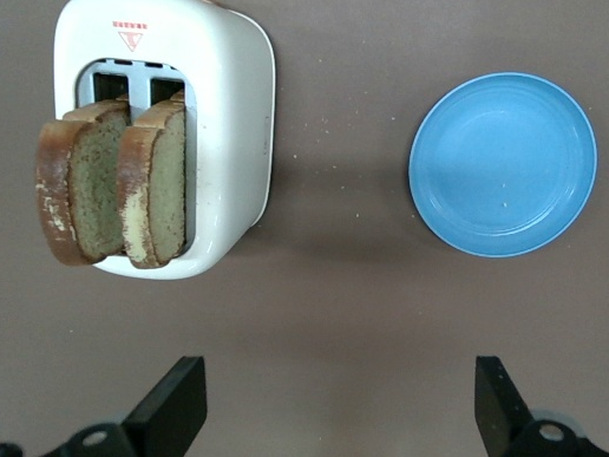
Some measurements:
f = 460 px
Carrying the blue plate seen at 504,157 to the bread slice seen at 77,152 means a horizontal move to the left in the frame.
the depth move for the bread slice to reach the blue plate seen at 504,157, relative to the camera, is farther
